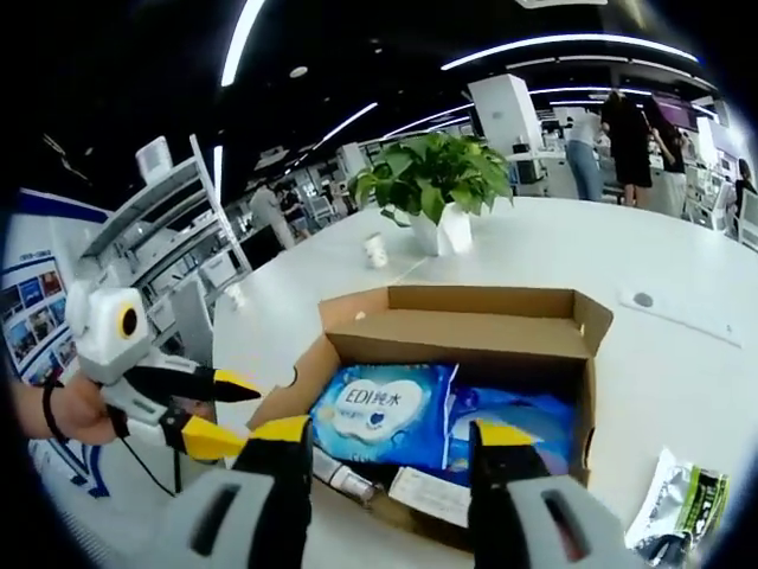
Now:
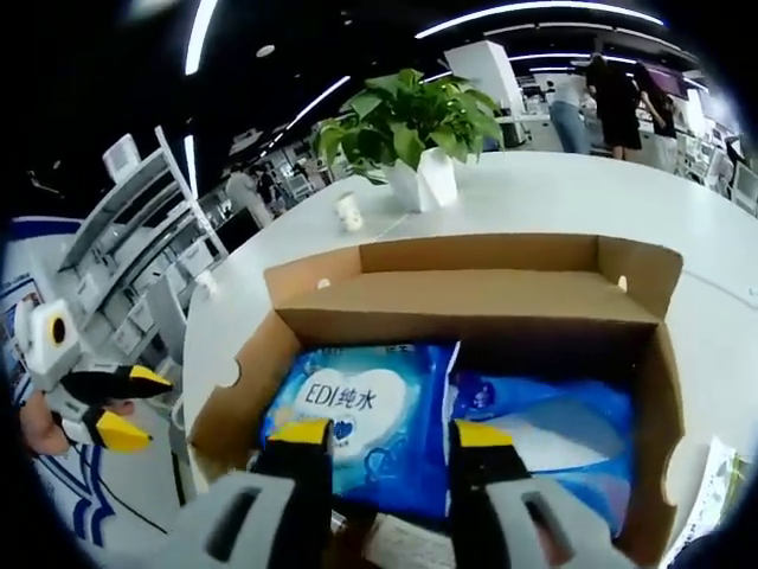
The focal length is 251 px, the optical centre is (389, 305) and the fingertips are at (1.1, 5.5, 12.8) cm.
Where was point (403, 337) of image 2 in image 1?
[421, 359]
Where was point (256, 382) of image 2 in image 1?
[306, 386]
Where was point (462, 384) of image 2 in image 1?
[458, 391]
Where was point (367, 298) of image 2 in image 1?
[397, 330]
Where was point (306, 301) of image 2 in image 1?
[350, 329]
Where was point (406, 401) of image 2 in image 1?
[421, 401]
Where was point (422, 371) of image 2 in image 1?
[433, 382]
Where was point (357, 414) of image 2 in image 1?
[387, 408]
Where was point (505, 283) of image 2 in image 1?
[496, 326]
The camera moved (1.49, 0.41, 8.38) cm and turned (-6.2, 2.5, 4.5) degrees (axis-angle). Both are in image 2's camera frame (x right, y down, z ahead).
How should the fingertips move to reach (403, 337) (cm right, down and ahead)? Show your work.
Same point in image 1: (421, 359)
Lens distortion: small
With the camera's turn undone = (421, 359) rotated by (6.2, -2.5, -4.5) degrees = (412, 329)
Shift in x = 412 − 403 = 9 px, too small to triangulate
Depth ≈ 16.3 cm
Right of the camera = (x − centre x) × depth ÷ focal length = (403 − 389) × 16.3 ÷ 251 = 0.9 cm
Down from the camera = (y − centre y) × depth ÷ focal length = (337 − 305) × 16.3 ÷ 251 = 2.1 cm
Offset = (right, down, depth) − fingertips = (0.9, 2.1, 16.3) − (1.1, 5.5, 12.8) = (-0.2, -3.4, 3.5) cm
Between the fingers? no
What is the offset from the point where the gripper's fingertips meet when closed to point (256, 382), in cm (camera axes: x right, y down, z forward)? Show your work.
Same point in image 1: (306, 386)
Lens distortion: too large to triangulate
Depth ≈ 19.3 cm
Right of the camera ≈ -11.9 cm
Down from the camera ≈ 6.8 cm
Offset = (right, down, depth) − fingertips = (-11.9, 6.8, 19.3) − (1.1, 5.5, 12.8) = (-13.0, 1.3, 6.5) cm
Between the fingers? no
